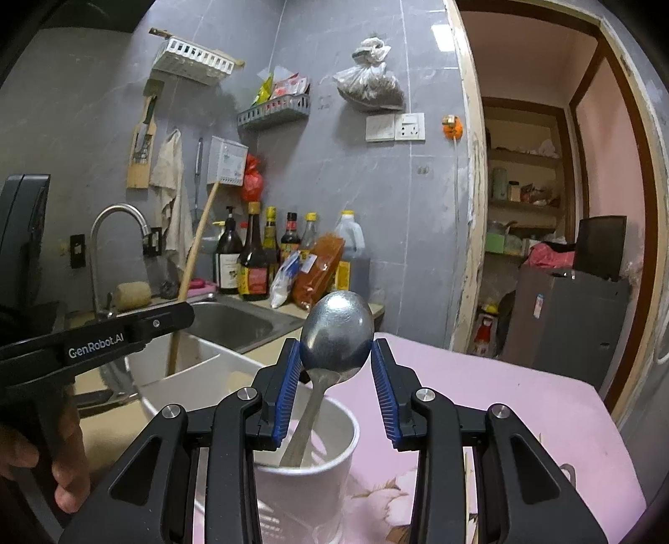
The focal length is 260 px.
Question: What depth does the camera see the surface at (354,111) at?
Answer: Approx. 66.1 centimetres

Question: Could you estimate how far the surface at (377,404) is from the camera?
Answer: Approx. 28.9 centimetres

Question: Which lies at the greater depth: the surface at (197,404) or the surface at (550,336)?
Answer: The surface at (550,336)

